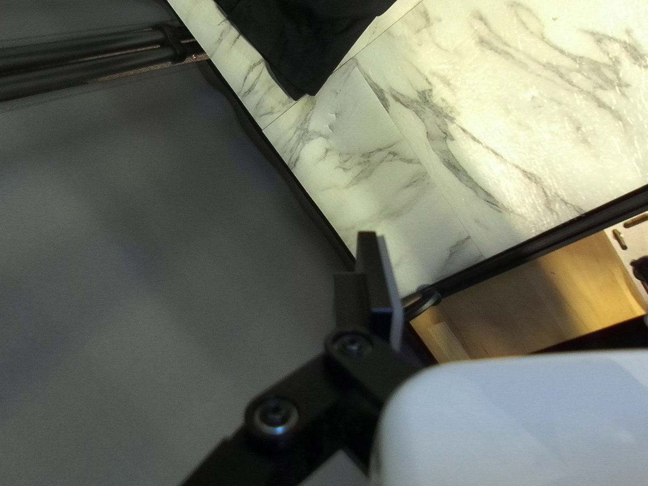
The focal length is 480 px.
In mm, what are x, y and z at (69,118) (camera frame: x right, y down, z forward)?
(-242, -119, 470)

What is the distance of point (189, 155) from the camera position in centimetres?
57.4

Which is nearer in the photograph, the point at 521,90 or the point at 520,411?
the point at 520,411

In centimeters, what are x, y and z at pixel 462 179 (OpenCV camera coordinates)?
(17.0, -7.8, 61.3)

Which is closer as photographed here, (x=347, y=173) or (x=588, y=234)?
(x=588, y=234)

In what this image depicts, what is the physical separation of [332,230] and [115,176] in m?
0.311

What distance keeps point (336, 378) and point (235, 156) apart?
565 mm

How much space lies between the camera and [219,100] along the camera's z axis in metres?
0.668

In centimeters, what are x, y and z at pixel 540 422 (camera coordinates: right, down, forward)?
(3.1, 2.6, 7.1)

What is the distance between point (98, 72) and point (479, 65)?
1.345ft

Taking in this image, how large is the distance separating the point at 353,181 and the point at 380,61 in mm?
151

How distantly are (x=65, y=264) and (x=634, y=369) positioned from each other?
406mm

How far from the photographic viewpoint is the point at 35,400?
0.328 meters

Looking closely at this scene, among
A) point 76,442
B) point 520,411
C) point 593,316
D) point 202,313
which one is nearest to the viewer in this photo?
point 520,411

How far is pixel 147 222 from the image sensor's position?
47.9 cm

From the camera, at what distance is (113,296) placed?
1.346ft

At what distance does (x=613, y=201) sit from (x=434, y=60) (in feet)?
0.851

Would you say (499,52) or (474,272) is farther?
(474,272)

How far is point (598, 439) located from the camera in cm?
6.9

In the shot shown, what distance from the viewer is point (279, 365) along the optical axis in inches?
20.23

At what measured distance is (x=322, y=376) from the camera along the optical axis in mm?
105

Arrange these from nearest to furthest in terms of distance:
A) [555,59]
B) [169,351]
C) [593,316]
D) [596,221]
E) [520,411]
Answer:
[520,411] < [169,351] < [555,59] < [596,221] < [593,316]

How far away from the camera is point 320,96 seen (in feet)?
2.052
